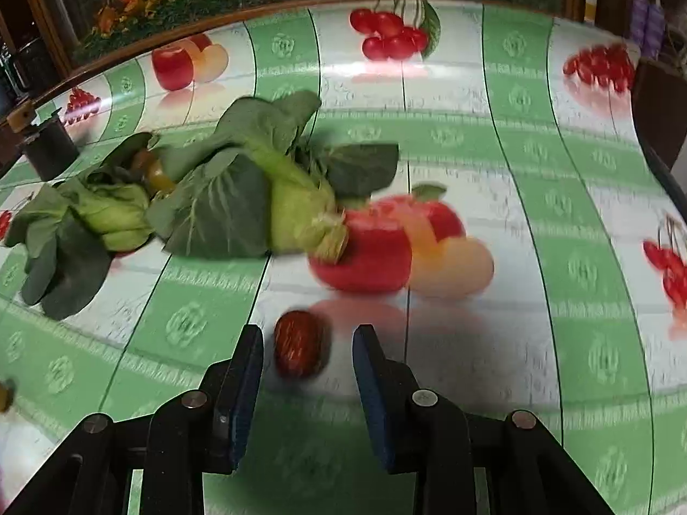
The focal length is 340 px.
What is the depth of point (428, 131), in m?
0.213
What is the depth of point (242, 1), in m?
0.802
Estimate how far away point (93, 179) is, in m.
0.182
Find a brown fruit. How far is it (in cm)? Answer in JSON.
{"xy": [298, 354], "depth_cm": 11.7}
